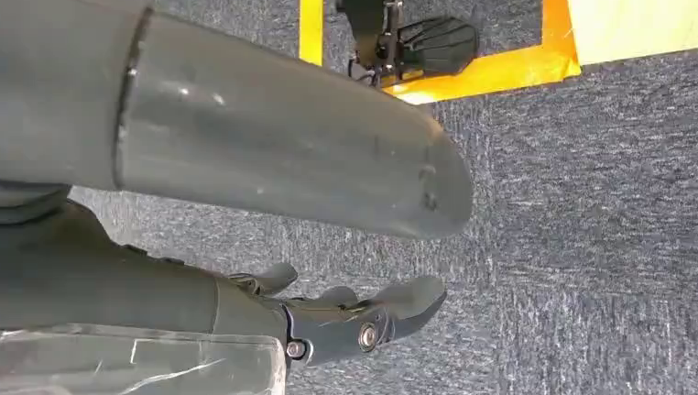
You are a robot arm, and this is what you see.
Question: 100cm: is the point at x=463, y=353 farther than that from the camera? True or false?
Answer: False.

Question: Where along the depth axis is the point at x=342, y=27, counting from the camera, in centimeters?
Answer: Roughly 80.1cm.

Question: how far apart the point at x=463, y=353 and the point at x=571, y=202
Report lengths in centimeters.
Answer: Roughly 28.6cm.

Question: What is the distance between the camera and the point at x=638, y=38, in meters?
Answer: Roughly 0.478m.

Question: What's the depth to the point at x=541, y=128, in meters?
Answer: Roughly 0.590m.

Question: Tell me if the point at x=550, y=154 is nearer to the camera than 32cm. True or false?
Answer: False.

